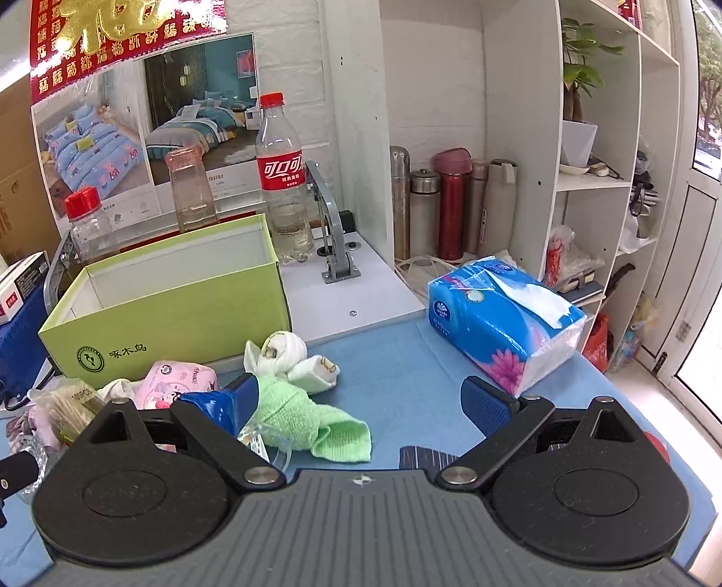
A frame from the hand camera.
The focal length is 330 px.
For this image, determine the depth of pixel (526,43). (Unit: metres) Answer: 0.416 m
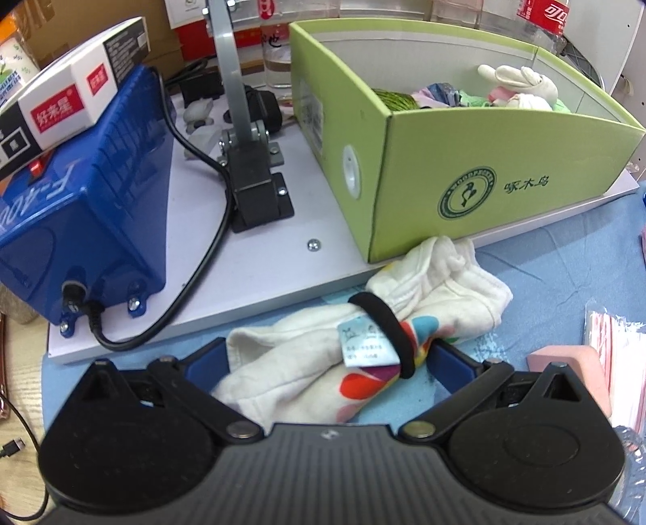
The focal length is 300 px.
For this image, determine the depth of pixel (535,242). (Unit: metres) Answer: 0.186 m
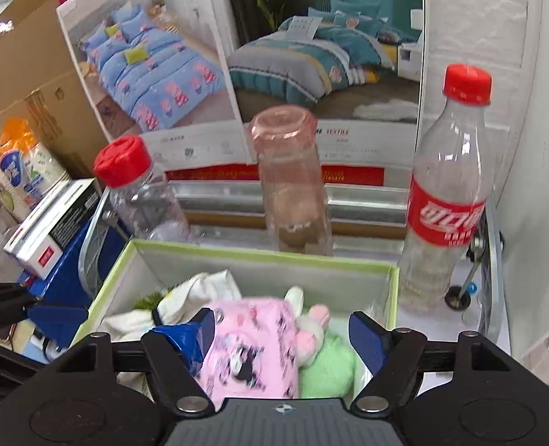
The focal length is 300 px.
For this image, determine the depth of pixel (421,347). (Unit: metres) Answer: 0.076 m
